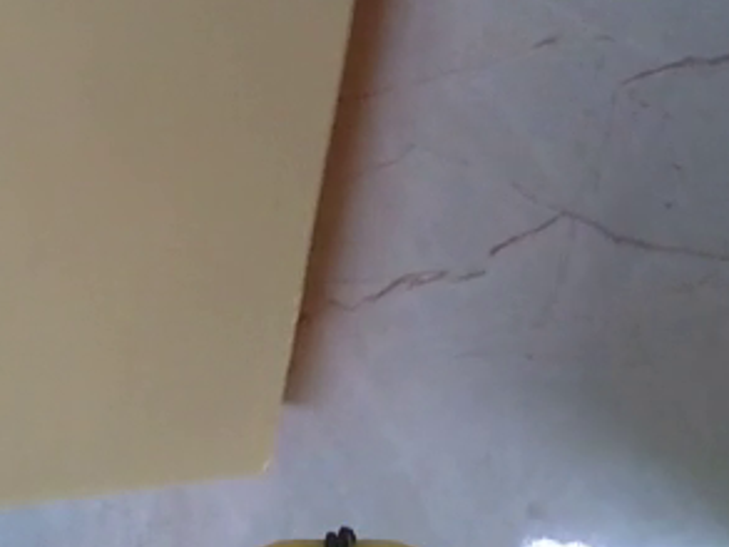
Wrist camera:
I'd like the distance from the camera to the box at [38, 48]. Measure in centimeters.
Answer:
It's about 9 cm away.
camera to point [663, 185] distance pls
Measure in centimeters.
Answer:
Close to 9 cm.
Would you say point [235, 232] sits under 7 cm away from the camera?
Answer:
no
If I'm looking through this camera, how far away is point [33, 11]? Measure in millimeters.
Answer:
85 mm or so.
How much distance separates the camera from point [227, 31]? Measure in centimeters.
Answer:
That's 9 cm.
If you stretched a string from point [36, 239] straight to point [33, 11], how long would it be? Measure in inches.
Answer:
The distance is about 1 in.
